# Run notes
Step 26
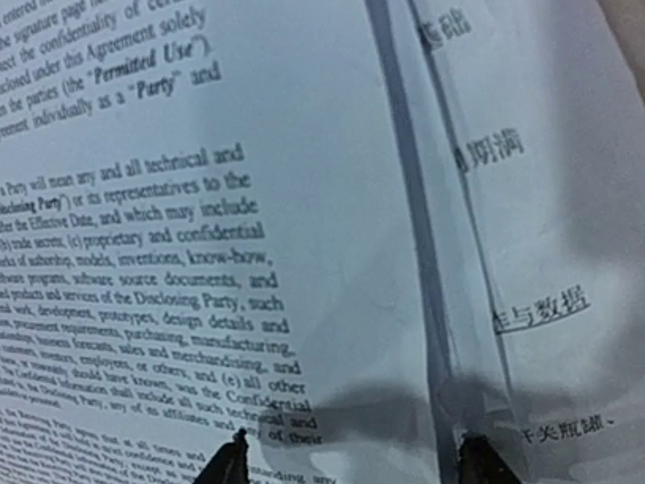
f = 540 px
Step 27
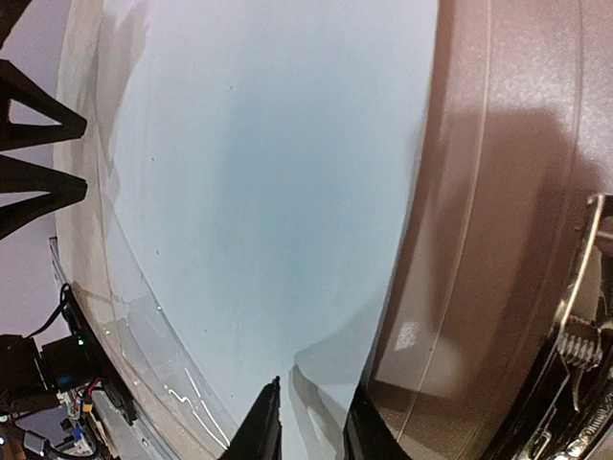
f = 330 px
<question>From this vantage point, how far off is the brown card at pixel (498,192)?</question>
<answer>61 mm.</answer>
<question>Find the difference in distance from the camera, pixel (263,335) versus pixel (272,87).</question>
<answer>23 mm.</answer>
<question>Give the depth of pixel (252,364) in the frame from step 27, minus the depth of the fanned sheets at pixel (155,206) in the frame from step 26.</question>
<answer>28 mm.</answer>
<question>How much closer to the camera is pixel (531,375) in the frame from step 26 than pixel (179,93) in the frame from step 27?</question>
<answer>35 mm.</answer>
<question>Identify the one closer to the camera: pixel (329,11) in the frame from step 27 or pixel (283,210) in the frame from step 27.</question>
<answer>Pixel (329,11) in the frame from step 27.</answer>
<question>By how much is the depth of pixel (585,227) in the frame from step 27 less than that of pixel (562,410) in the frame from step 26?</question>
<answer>34 mm.</answer>
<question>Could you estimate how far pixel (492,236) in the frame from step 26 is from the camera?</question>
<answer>77 mm.</answer>
